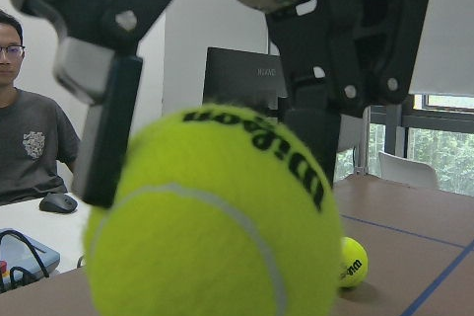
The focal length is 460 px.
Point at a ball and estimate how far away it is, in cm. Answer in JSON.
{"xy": [219, 236], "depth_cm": 9.7}
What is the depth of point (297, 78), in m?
0.16
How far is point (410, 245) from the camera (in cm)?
81.3
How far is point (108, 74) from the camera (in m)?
0.11
